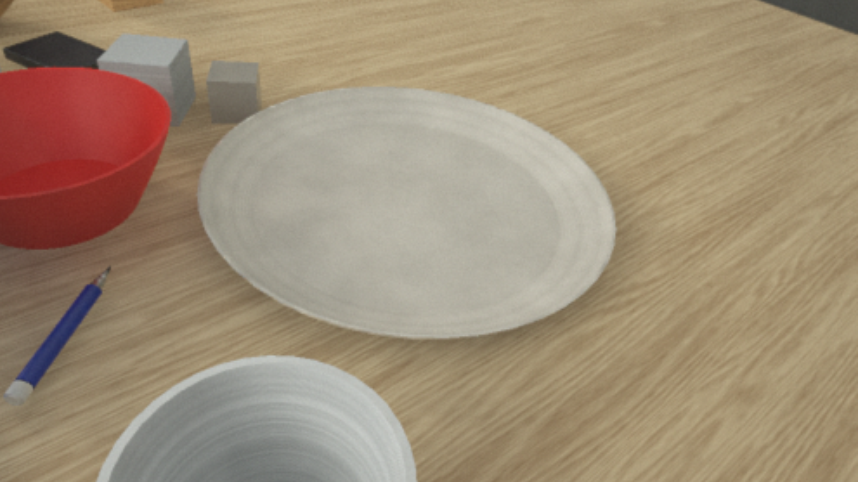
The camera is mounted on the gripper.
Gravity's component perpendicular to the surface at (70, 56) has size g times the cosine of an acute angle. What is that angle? ~0 degrees
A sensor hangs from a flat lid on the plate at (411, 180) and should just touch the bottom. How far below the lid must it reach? ~1.7 centimeters
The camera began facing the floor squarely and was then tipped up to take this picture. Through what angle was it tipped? ~50 degrees
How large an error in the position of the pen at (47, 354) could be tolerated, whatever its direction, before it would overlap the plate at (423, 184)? ~5.2 centimeters
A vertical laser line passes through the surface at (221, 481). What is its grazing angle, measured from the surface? ~10 degrees
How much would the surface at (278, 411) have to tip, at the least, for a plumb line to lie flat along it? ~10 degrees
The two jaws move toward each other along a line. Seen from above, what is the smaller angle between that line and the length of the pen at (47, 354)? ~84 degrees
